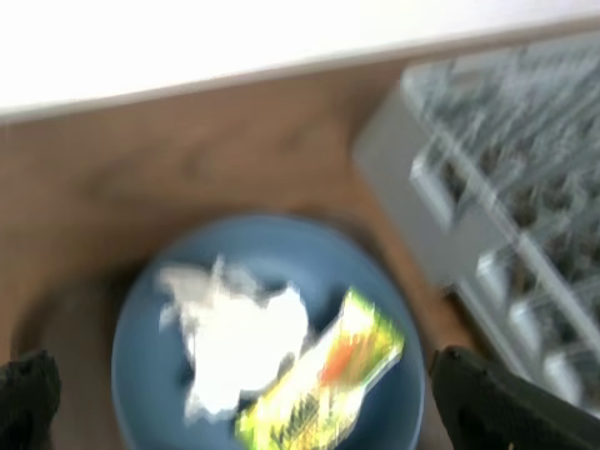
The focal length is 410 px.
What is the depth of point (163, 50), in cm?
37.6
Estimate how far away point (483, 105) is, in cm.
43.5
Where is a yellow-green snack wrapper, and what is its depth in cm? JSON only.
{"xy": [299, 418], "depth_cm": 27.2}
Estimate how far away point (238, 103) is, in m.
0.438
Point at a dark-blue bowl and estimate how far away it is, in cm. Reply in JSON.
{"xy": [288, 249], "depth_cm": 31.7}
